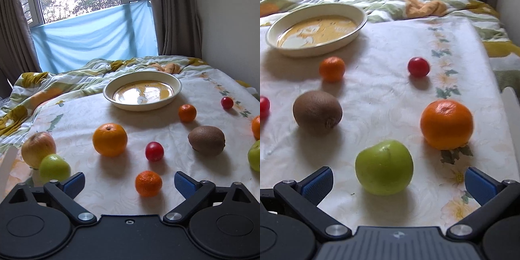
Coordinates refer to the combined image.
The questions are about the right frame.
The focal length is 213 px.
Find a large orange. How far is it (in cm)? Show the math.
Location: (446, 124)
Endpoints: (419, 125), (473, 125)
Span in pixels = 473 − 419 = 54 px
True span ≈ 5.6 cm
Depth = focal length × true span / span in pixels = 213 × 5.6 / 54 = 22.1 cm
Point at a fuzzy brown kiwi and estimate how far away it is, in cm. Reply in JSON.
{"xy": [317, 109], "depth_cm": 20.6}
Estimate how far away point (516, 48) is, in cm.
54.1
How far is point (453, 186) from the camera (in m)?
0.198
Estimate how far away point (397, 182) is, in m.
0.169
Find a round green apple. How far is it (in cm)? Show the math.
Location: (384, 167)
Endpoints: (358, 180), (412, 158)
Span in pixels = √((412 − 358)² + (180 − 158)²) = 58 px
True span ≈ 5.0 cm
Depth = focal length × true span / span in pixels = 213 × 5.0 / 58 = 18.4 cm
